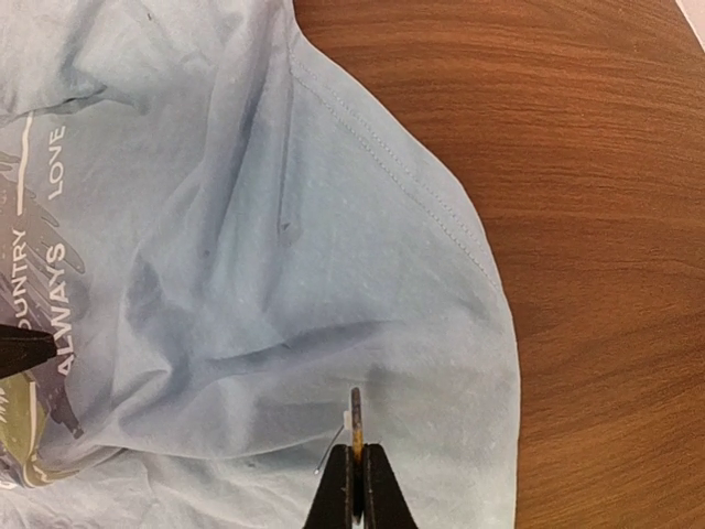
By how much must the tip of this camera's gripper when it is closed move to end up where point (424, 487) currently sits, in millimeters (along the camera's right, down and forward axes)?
(25, 35, 37)

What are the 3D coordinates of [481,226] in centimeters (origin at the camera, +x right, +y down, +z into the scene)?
(5.4, -1.5, 15.6)

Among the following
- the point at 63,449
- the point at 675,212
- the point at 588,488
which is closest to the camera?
the point at 63,449

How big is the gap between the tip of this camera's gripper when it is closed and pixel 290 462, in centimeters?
5.2

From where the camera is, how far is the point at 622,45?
0.18 m

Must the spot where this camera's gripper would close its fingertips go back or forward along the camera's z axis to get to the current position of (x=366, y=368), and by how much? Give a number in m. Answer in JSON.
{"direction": "forward", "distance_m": 0.044}

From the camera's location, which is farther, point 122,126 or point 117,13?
point 122,126

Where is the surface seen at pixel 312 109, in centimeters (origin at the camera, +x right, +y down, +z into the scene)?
(-2.0, -6.8, 15.7)

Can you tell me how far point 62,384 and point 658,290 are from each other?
30.3cm

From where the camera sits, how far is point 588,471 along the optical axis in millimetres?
138

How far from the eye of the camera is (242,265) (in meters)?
0.14

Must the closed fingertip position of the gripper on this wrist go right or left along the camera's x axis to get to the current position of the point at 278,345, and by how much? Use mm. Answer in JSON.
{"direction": "left", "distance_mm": 32}

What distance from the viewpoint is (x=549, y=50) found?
176 millimetres

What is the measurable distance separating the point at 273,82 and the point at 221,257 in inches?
2.92

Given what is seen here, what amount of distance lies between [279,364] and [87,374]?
0.09m

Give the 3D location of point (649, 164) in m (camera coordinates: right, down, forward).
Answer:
(0.169, -0.056, 0.166)

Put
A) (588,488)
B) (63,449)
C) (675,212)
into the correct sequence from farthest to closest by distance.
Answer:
(675,212) → (588,488) → (63,449)

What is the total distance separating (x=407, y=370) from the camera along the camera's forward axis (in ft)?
0.45

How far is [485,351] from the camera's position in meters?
0.14

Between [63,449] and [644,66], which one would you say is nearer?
[63,449]

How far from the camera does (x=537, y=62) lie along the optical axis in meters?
0.17

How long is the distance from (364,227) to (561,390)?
11.4 centimetres

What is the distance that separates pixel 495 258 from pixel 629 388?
101 mm

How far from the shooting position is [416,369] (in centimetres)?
13.7

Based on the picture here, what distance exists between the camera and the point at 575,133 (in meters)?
0.17

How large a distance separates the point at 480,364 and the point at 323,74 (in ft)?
0.48
